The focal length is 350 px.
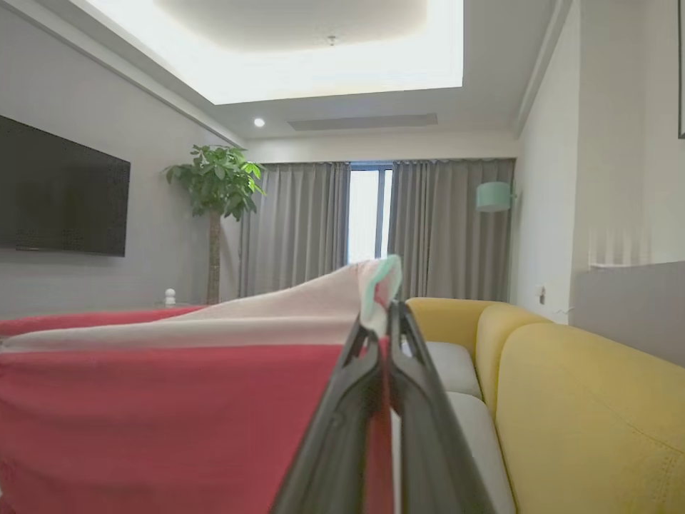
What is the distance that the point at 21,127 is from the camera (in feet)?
7.078

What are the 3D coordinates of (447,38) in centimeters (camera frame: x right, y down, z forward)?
(69.2, -144.2, 235.2)

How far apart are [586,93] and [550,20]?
76.4 cm

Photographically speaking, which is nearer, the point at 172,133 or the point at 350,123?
the point at 172,133

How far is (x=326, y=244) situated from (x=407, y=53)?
79.37 inches

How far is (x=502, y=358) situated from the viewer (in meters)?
1.296

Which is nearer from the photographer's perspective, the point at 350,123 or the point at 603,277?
the point at 603,277

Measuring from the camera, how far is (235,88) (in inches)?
126.27

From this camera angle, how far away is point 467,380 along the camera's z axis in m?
1.568

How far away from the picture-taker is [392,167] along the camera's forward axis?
12.645ft

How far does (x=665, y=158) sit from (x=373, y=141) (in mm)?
2882

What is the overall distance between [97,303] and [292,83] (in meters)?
2.259

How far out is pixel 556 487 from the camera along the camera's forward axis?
51.2 centimetres

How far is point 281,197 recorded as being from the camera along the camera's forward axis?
13.649 feet

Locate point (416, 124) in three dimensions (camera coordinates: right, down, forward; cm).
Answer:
(74.4, -132.4, 356.6)

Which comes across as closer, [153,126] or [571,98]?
[571,98]

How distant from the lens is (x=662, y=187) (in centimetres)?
124.6

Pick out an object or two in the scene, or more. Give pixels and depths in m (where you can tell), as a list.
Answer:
- plant (217, 185): 3.354 m
- yellow sofa (638, 413): 0.391 m
- garment (153, 413)
- television (24, 185): 2.170 m
